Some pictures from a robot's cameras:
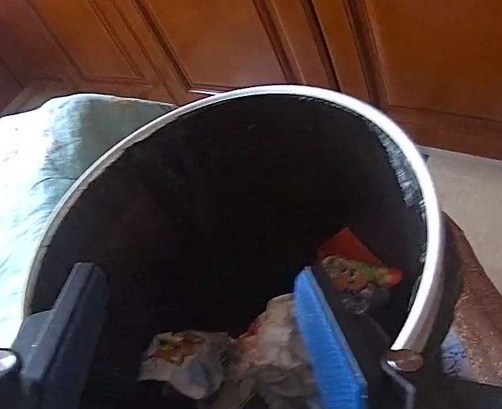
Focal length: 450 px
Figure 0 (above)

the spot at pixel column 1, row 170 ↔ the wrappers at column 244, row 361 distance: 259 mm.
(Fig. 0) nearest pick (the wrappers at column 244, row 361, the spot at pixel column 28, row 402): The spot at pixel column 28, row 402.
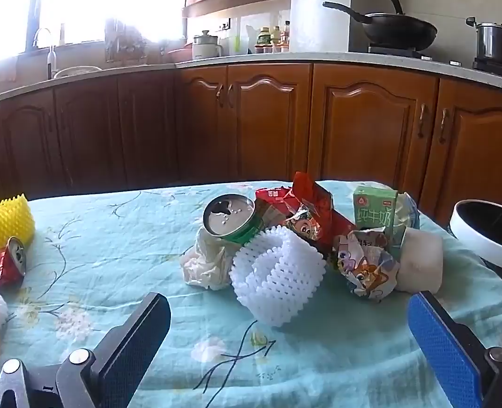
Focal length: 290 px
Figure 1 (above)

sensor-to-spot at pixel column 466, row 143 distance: 711 mm.
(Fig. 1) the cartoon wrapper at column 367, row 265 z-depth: 276 mm.
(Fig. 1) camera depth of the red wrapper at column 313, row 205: 311 mm.
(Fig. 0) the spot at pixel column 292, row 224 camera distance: 292 mm.
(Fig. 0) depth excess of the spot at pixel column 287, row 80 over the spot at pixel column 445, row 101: 156 mm.
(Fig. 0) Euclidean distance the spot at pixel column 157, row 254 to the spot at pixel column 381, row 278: 139 mm.
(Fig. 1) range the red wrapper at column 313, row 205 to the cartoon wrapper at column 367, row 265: 87 mm.
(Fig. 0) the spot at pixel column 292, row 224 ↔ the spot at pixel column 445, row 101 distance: 482 mm.
